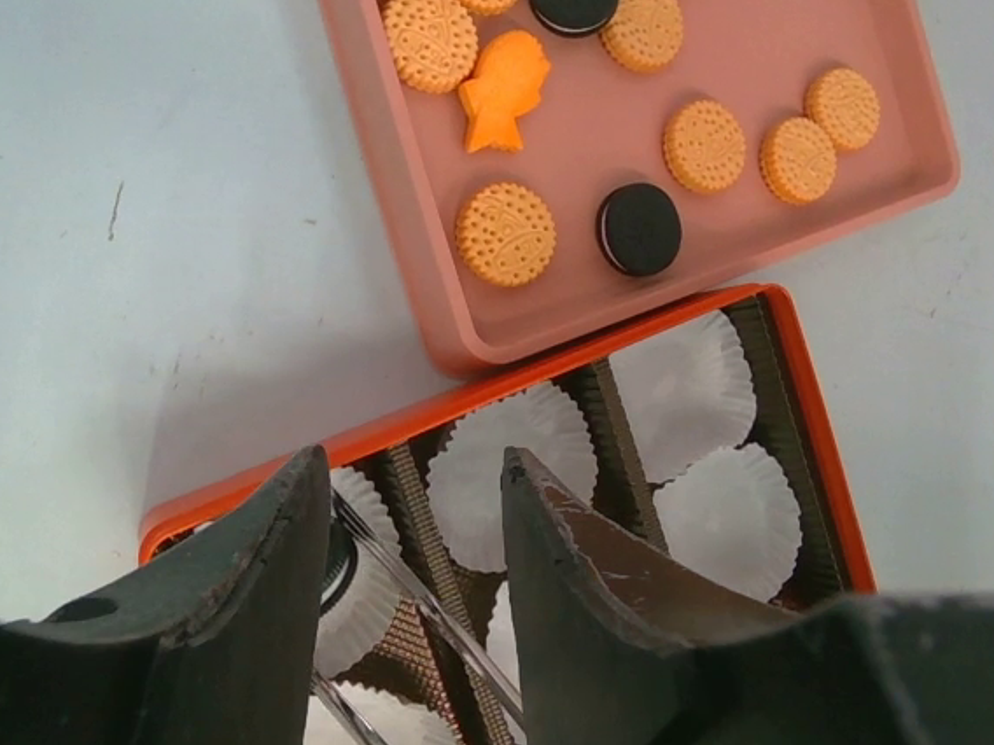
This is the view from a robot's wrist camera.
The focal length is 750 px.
In the photo, does the pink tray near (797,13) lie right or left of the black cookie near (637,212)?

right

Assuming the pink tray near (797,13) stays put, should the orange cookie near (508,231) be carried down or up in the picture to reach it?

up

Assuming the gripper stays put, which way should the orange cookie near (508,231) be moved to align with it? Answer left or right.

left

Is the pink tray near (797,13) down or up from the black cookie near (637,212) as it appears in the image?

up

Does a forward move of 50 cm leave the gripper's fingertips short of the pink tray near (797,13)? Answer yes or no.

no

Does 39 cm of forward motion overshoot the black cookie near (637,212), in terms of where the gripper's fingertips end up? Answer yes or no.

yes

